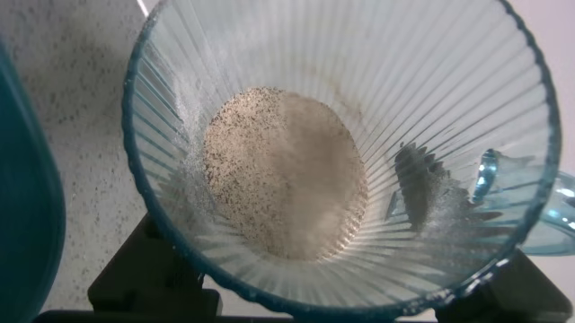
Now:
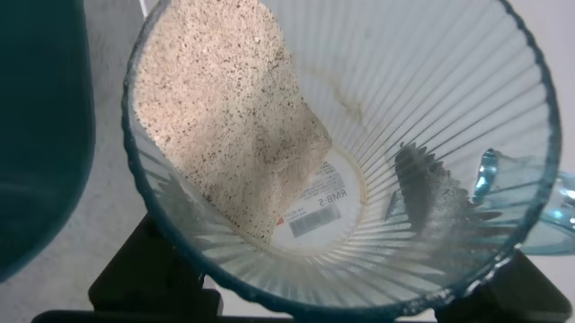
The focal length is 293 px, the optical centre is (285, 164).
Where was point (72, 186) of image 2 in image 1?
[47, 256]
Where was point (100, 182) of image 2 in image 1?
[126, 203]
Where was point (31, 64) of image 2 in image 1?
out of view
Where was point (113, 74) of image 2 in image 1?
[116, 81]
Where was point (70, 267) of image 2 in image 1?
hidden
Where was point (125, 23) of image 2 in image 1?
[118, 17]
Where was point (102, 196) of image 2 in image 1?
[132, 217]
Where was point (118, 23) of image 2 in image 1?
[109, 19]
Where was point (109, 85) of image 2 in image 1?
[113, 95]
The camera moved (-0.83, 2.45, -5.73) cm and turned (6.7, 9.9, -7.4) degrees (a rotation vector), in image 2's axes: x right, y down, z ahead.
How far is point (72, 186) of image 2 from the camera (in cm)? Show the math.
In image 1: (47, 256)
Lens distortion: small
Without the rotation = (47, 256) rotated by (-6.7, -9.9, 7.4) degrees = (-82, 274)
Parallax in x = -82 - 72 = -154 px
Pixels from centre = -82 - 285 = -367 px
Depth = (focal length * move right - pixels from centre * move ahead) / parallax = (293 * (-0.83) - (-367) * (-5.73)) / (-154) = (-243.19 - 2102.91) / (-154) = -2346.1 / (-154) = 15.2 cm
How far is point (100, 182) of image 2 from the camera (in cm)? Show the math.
In image 1: (126, 203)
Lens distortion: small
Without the rotation = (126, 203) rotated by (-6.7, -9.9, 7.4) degrees = (42, 218)
Parallax in x = 42 - 100 = -58 px
Pixels from centre = 42 - 285 = -243 px
Depth = (focal length * move right - pixels from centre * move ahead) / parallax = (293 * (-0.83) - (-243) * (-5.73)) / (-58) = (-243.19 - 1392.39) / (-58) = -1635.58 / (-58) = 28.2 cm
